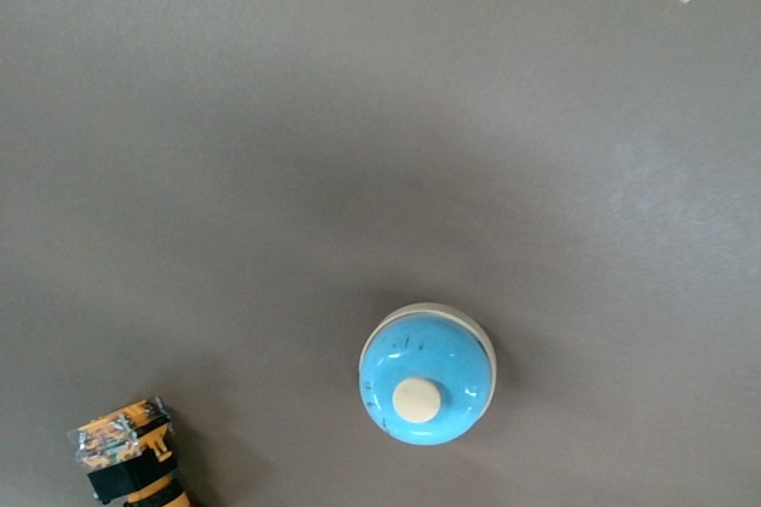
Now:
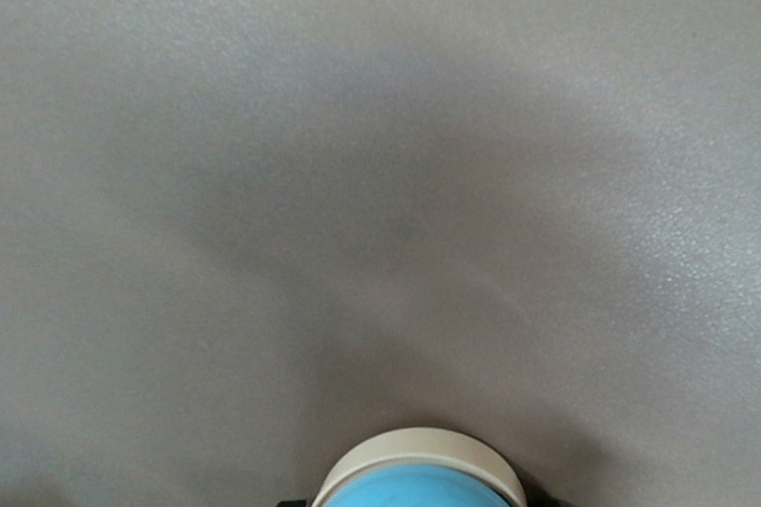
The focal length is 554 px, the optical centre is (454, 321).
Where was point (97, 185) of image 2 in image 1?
[240, 173]
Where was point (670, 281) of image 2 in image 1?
[564, 205]
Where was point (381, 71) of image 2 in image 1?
[399, 100]
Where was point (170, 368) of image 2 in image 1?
[284, 277]
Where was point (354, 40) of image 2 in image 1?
[383, 84]
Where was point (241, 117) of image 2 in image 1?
[322, 129]
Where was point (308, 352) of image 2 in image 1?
[365, 261]
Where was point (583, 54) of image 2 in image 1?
[507, 85]
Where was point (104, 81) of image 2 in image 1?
[244, 114]
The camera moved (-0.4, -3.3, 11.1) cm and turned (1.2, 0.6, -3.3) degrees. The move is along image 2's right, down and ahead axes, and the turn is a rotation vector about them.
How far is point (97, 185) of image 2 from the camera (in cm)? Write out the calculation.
Same point in image 1: (240, 173)
Lens distortion: small
Without the rotation = (240, 173) rotated by (-1.2, -0.6, 3.3) degrees = (243, 173)
Disparity in x = 243 - 97 = 146 px
Pixels from centre = 243 - 454 = -211 px
Depth = (focal length * move right - pixels from centre * move ahead) / disparity = (554 * (-0.4) - (-211) * 11.1) / 146 = (-221.6 - (-2342.1)) / 146 = 2120.5 / 146 = 14.5 cm
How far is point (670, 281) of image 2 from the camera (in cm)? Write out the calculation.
Same point in image 1: (564, 205)
Lens distortion: small
Without the rotation = (564, 205) rotated by (-1.2, -0.6, 3.3) degrees = (564, 224)
Disparity in x = 564 - 670 = -106 px
Pixels from centre = 564 - 454 = 110 px
Depth = (focal length * move right - pixels from centre * move ahead) / disparity = (554 * (-0.4) - 110 * 11.1) / (-106) = (-221.6 - 1221) / (-106) = -1442.6 / (-106) = 13.6 cm
